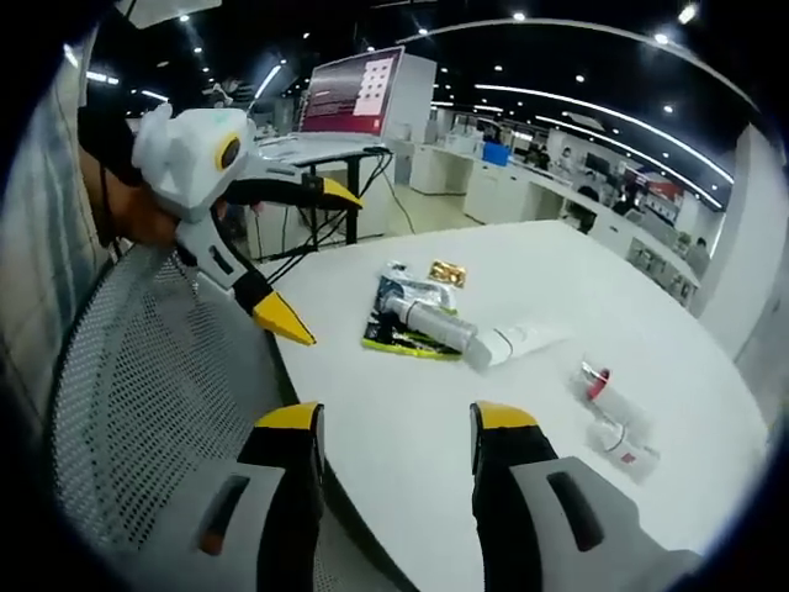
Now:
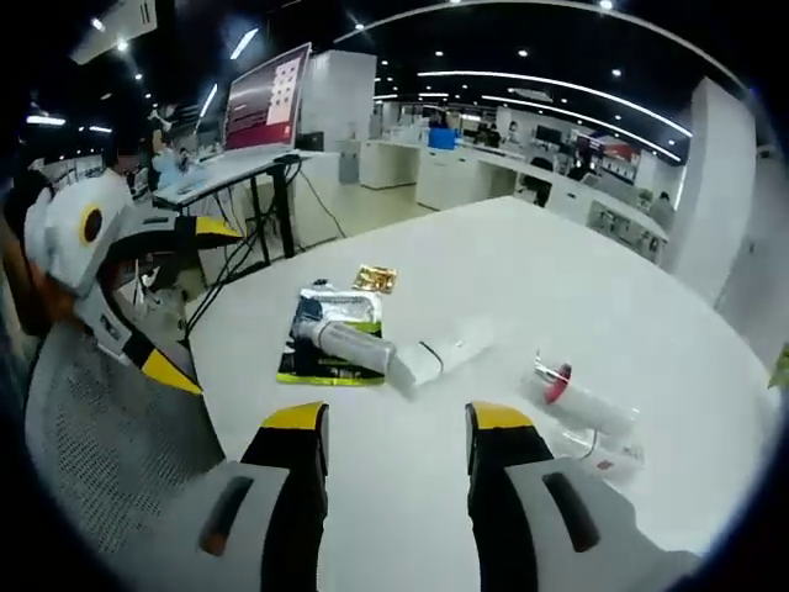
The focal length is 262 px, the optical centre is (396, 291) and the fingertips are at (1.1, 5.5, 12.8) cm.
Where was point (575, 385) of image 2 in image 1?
[611, 386]
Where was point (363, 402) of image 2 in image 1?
[441, 373]
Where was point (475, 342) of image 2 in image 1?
[536, 338]
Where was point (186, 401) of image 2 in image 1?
[262, 353]
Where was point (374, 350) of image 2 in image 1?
[456, 331]
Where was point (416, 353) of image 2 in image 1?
[491, 338]
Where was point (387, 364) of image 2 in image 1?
[467, 344]
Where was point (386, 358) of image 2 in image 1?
[466, 339]
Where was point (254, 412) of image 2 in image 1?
[337, 371]
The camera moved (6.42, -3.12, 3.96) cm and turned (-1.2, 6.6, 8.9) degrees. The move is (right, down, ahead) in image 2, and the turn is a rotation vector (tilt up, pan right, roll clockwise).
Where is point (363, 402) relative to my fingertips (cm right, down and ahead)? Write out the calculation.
Same point in image 1: (441, 373)
Lens distortion: too large to triangulate
Estimated depth: about 23.8 cm
Right of the camera: about -3.3 cm
Down from the camera: about 10.9 cm
Offset = (right, down, depth) - fingertips = (-3.3, 10.9, 23.8) - (1.1, 5.5, 12.8) = (-4.4, 5.4, 11.0) cm
Is that point where the fingertips would close? no
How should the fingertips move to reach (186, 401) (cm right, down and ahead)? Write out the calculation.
Same point in image 1: (262, 353)
Lens distortion: too large to triangulate
Estimated depth: about 19.6 cm
Right of the camera: about -22.8 cm
Down from the camera: about 12.0 cm
Offset = (right, down, depth) - fingertips = (-22.8, 12.0, 19.6) - (1.1, 5.5, 12.8) = (-23.9, 6.5, 6.8) cm
Is that point where the fingertips would close? no
